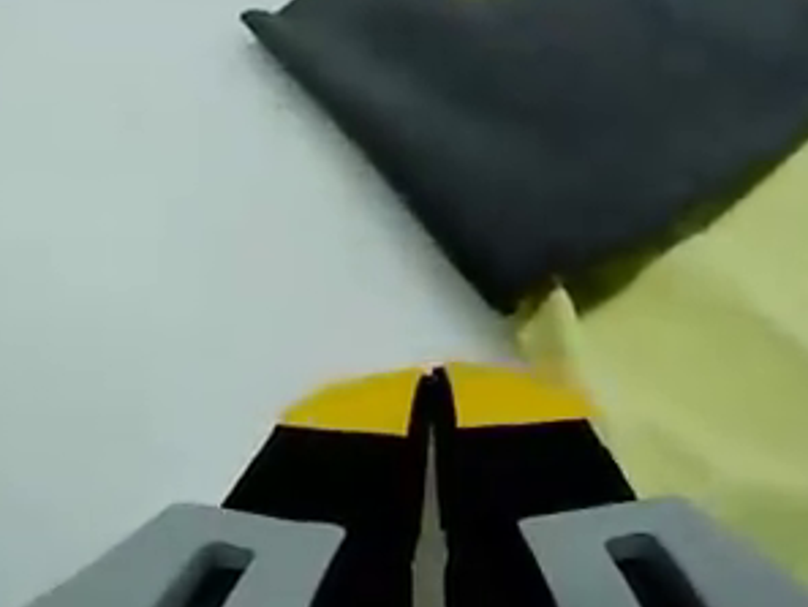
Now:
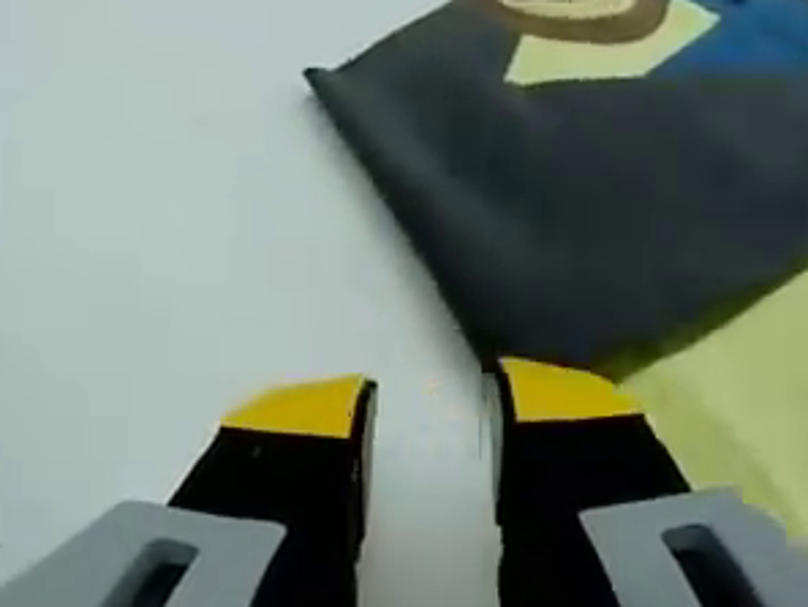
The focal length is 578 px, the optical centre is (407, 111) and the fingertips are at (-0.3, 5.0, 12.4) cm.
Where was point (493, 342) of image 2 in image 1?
[476, 256]
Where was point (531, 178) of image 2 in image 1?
[501, 83]
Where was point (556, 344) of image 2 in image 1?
[550, 246]
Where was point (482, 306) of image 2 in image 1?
[463, 220]
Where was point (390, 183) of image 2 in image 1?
[350, 114]
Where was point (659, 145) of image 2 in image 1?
[633, 32]
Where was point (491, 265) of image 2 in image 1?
[469, 178]
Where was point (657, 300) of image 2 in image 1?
[659, 186]
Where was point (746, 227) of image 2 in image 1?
[741, 101]
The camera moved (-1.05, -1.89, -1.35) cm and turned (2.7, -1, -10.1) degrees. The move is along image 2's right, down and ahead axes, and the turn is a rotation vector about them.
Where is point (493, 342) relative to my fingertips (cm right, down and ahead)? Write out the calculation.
Same point in image 1: (476, 256)
Lens distortion: too large to triangulate
Depth ≈ 15.1 cm
Right of the camera ≈ 2.4 cm
Down from the camera ≈ 6.4 cm
Offset = (right, down, depth) - fingertips = (2.4, 6.4, 15.1) - (-0.3, 5.0, 12.4) = (2.7, 1.4, 2.7) cm
Between the fingers? no
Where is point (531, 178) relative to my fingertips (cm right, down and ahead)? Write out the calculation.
Same point in image 1: (501, 83)
Lens distortion: small
With the camera's turn undone = (501, 83) rotated by (-2.7, 1, 10.1) degrees = (512, 128)
Disparity in y = 128 - 178 = -50 px
Pixels from centre = 128 - 111 = 17 px
Depth = (focal length × move down - pixels from centre × move ahead) / disparity = (578 × (-1.89) - 17 × (-1.35)) / (-50) = (-1092.42 - (-22.95)) / (-50) = -1069.47 / (-50) = 21.4 cm
Right of the camera = (x - centre x) × depth / focal length = (531 - 407) × 21.4 / 578 = 4.6 cm
Down from the camera = (y - centre y) × depth / focal length = (178 - 111) × 21.4 / 578 = 2.5 cm
Offset = (right, down, depth) - fingertips = (4.6, 2.5, 21.4) - (-0.3, 5.0, 12.4) = (4.9, -2.5, 9.0) cm
Between the fingers? no
